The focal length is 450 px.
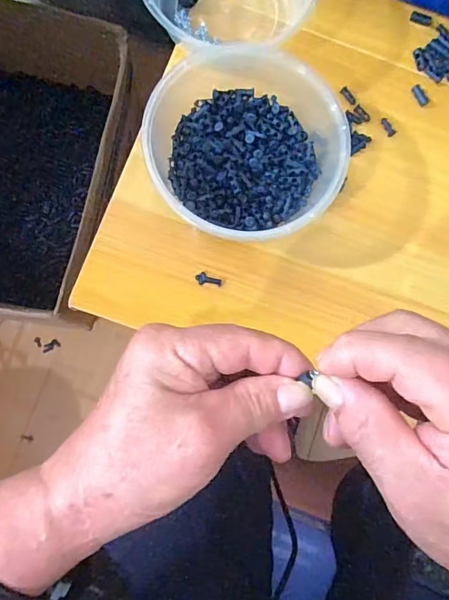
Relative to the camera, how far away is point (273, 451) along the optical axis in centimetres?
22.0

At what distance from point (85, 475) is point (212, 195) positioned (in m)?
0.224

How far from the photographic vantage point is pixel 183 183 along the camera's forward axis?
34.0 centimetres

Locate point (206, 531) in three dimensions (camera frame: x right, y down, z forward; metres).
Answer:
(-0.014, 0.184, 0.357)

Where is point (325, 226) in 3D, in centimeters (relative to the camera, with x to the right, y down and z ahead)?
(8.1, -5.8, 36.0)

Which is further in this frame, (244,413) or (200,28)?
(200,28)

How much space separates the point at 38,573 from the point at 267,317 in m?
0.228

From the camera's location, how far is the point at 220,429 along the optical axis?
0.614 feet

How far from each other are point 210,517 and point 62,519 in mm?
210

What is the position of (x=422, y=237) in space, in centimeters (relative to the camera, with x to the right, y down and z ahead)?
(16.1, -5.0, 36.5)

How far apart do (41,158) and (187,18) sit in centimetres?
58.1

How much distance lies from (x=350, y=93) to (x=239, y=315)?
0.693 feet

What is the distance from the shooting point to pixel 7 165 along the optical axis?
2.714 ft

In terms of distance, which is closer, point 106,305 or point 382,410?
point 382,410

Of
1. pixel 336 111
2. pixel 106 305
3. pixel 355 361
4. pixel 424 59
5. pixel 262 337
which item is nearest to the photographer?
pixel 355 361

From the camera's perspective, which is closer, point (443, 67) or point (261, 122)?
point (261, 122)

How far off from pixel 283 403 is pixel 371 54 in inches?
13.07

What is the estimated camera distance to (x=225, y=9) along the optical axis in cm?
38.4

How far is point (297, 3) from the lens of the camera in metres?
0.381

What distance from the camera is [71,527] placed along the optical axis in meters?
0.180

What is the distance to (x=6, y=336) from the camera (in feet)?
2.745

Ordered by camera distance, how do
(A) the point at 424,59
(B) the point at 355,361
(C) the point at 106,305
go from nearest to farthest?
(B) the point at 355,361
(C) the point at 106,305
(A) the point at 424,59

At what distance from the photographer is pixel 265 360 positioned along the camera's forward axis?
0.681 feet
